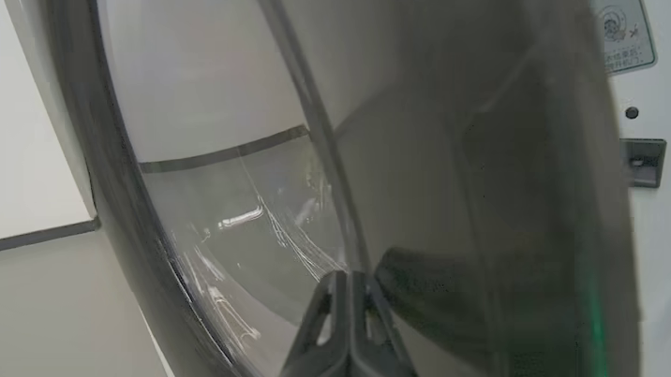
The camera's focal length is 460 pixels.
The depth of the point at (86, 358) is 83.4 cm.
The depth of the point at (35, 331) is 94.6 cm.
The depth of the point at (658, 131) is 16.3 cm.
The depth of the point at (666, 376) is 17.9 cm.
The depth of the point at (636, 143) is 16.9 cm.
